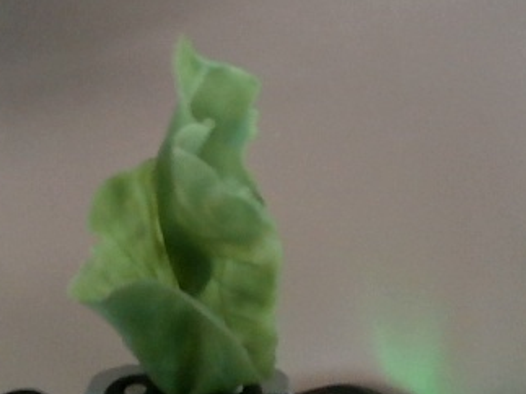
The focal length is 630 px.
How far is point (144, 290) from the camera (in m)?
0.12
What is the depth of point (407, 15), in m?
0.37
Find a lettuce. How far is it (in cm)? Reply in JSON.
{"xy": [179, 272], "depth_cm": 12.8}
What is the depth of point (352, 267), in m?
0.51
